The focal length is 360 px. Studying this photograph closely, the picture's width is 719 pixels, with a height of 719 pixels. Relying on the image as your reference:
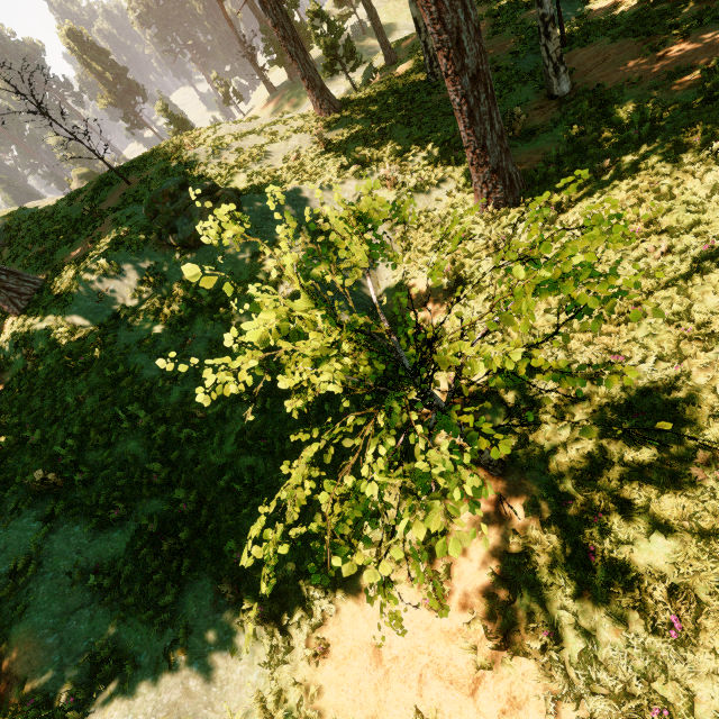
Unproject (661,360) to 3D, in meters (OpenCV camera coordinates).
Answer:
(4.88, 0.01, 5.82)

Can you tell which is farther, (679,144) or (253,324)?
(679,144)

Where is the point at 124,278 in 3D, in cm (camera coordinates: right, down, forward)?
(-811, -281, 1238)

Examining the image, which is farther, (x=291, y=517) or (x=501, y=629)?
(x=501, y=629)

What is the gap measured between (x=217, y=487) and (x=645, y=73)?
51.1ft

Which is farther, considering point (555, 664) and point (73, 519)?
point (73, 519)

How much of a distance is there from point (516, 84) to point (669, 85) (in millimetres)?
5503

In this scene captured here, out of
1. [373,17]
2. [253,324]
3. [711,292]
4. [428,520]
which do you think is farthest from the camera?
[373,17]

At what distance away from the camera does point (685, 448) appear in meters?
4.98

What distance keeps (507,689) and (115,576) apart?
7258mm

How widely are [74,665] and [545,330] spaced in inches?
411

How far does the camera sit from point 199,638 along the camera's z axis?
620cm

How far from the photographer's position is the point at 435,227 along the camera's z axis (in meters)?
11.1

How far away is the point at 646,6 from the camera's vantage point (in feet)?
42.1

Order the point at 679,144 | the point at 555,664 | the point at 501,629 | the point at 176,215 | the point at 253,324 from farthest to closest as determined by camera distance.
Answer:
the point at 176,215, the point at 679,144, the point at 501,629, the point at 555,664, the point at 253,324

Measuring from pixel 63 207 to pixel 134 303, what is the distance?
13.1 metres

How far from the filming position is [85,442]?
9078 mm

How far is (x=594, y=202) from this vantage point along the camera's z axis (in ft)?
27.2

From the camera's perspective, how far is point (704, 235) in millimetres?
6523

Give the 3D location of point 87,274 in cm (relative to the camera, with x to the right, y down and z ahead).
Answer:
(-941, -293, 1242)

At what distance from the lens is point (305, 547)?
674 cm

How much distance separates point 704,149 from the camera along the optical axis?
7.35 metres

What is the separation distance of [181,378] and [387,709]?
800 cm
